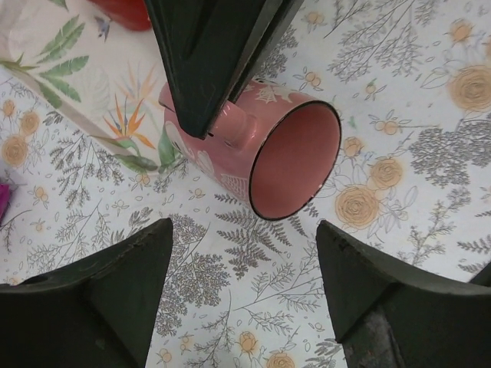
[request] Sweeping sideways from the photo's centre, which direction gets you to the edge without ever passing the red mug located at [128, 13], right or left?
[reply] Right.
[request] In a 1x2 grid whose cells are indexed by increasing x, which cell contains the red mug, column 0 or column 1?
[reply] Column 0.
